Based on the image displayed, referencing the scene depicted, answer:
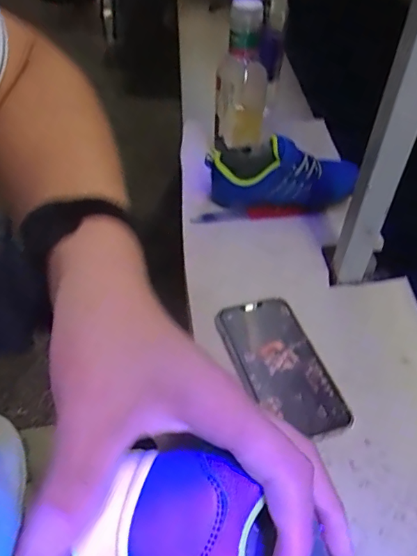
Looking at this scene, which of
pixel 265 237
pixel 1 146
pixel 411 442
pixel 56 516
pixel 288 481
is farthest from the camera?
pixel 265 237

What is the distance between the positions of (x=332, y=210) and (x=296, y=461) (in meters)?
0.500

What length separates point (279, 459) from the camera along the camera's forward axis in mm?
190

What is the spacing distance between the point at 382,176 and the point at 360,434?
0.250 metres

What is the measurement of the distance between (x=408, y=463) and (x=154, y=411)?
11.93 inches

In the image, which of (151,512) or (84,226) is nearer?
(151,512)

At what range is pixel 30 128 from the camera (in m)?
0.325

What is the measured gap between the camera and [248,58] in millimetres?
674

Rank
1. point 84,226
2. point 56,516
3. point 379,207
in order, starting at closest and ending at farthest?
1. point 56,516
2. point 84,226
3. point 379,207

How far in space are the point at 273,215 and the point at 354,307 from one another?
0.575 feet

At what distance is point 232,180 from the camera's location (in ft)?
2.041

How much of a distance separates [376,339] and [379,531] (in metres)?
0.202

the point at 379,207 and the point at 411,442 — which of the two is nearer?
the point at 411,442

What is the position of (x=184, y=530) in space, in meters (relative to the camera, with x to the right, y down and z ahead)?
(-0.010, 0.104, 0.195)

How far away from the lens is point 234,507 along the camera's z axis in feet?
0.636

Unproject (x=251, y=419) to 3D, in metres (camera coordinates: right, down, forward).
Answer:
(0.018, 0.059, 0.199)

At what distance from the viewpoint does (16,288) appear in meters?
0.267

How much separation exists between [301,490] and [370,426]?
278 millimetres

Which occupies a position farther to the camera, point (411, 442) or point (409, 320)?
point (409, 320)

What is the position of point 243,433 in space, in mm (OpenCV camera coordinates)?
(14, 64, 196)

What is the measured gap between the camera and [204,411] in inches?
7.87

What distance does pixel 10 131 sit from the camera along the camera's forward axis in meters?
0.331

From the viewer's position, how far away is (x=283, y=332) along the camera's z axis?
499 mm
